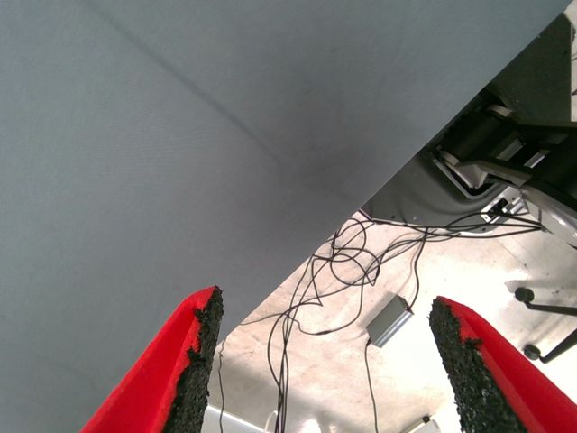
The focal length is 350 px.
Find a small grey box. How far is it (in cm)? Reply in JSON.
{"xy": [390, 322], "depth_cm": 142.8}
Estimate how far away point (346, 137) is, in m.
0.229
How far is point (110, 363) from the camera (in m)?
0.291
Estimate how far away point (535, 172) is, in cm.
48.4
